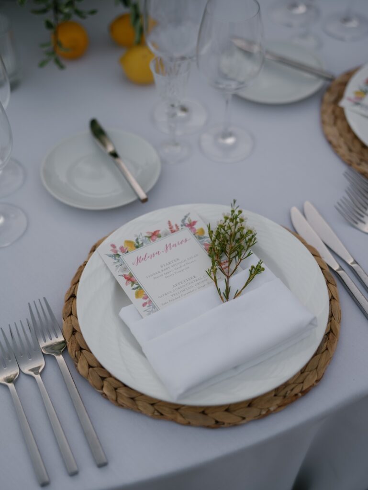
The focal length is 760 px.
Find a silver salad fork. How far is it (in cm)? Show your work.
Pixel: (56, 349)
Edges: (35, 302), (103, 465)
Apparent size = √((103 − 35)² + (465 − 302)²) = 177 px
Actual size ≈ 20.0 cm
Depth = focal length × actual size / apparent size = 760 × 20.0 / 177 = 85.9 cm
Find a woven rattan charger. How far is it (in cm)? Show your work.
Pixel: (202, 412)
Edges: (78, 371), (325, 369)
Apparent size = √((325 − 78)² + (371 − 369)²) = 247 px
Actual size ≈ 26.8 cm
Depth = focal length × actual size / apparent size = 760 × 26.8 / 247 = 82.5 cm
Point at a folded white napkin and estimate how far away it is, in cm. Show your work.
Pixel: (219, 330)
Edges: (144, 352), (304, 307)
Apparent size = √((304 − 144)² + (352 − 307)²) = 166 px
Actual size ≈ 17.9 cm
Depth = focal length × actual size / apparent size = 760 × 17.9 / 166 = 82.0 cm
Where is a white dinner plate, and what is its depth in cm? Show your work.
Pixel: (233, 388)
Edges: (82, 329), (327, 298)
Apparent size = √((327 − 82)² + (329 − 298)²) = 247 px
Actual size ≈ 27.8 cm
Depth = focal length × actual size / apparent size = 760 × 27.8 / 247 = 85.5 cm
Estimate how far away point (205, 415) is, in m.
0.811
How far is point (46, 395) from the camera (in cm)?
83.3
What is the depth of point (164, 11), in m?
1.125
